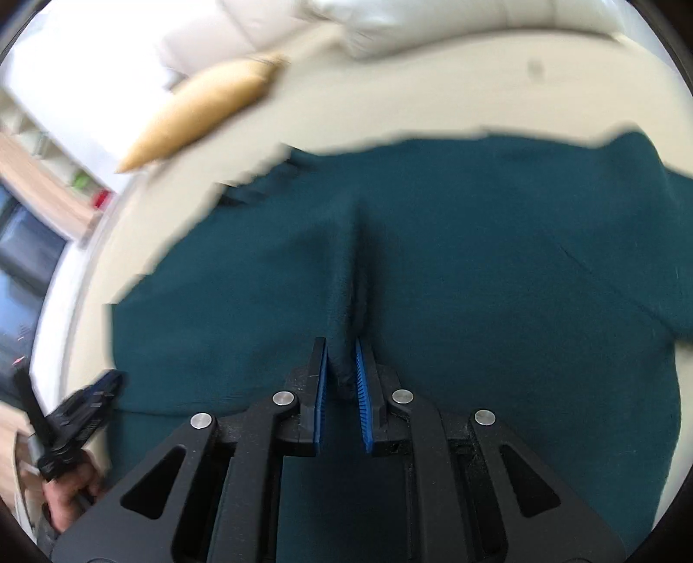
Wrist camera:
Point 302,88 is at a depth of 30.2 cm.
The range offset of point 442,164 beyond point 338,344 is 3.7 cm.
Of point 258,408 and point 483,312, the camera is closer to point 258,408.
The depth at point 552,329 is 8.5 cm.
As the crow flies, point 302,88 to point 552,329 is 38.4 cm.
The 3D distance between point 367,383 and point 258,408 comes to 3.6 cm.
